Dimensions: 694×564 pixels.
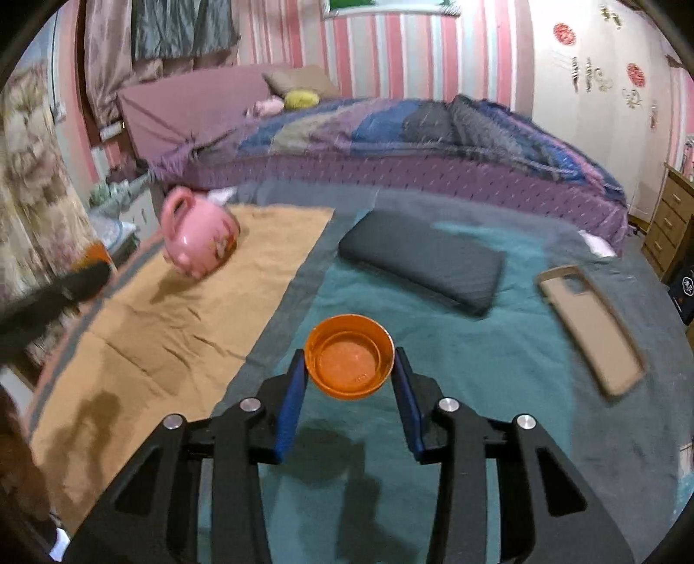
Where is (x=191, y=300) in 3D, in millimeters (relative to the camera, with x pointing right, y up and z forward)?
(-157, -15, 236)

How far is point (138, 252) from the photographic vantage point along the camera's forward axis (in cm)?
31.6

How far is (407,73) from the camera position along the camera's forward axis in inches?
74.41

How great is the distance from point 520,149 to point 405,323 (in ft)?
2.510

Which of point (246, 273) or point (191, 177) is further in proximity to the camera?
point (191, 177)

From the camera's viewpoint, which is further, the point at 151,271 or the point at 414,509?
the point at 151,271

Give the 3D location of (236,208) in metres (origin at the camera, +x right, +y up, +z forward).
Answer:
(-0.160, 0.111, 0.350)

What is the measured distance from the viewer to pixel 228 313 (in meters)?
0.222

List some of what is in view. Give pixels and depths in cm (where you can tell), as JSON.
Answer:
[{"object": "black case", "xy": [423, 260], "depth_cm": 23.0}, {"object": "pink pot", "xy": [198, 237], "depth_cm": 23.7}, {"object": "orange cap", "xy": [350, 355], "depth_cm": 11.4}, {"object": "beige phone cover", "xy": [592, 329]}]

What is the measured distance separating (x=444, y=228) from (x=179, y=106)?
1785 millimetres

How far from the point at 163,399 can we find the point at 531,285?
0.340 meters

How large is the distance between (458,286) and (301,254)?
6.11 inches

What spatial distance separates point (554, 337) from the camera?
0.171 metres

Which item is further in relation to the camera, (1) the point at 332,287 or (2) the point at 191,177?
(2) the point at 191,177

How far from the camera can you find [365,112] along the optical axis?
40.17 inches

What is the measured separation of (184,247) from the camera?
0.232 metres

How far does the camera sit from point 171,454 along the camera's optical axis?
0.156ft

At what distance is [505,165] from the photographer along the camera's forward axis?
0.602 metres
